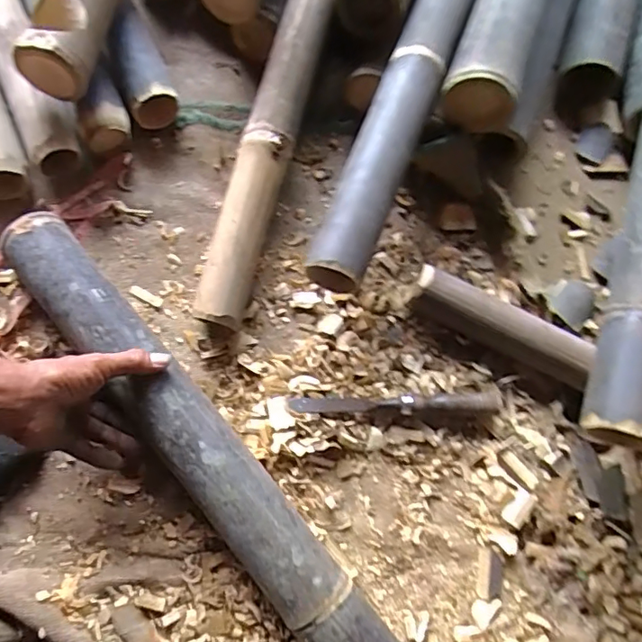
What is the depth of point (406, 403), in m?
0.577
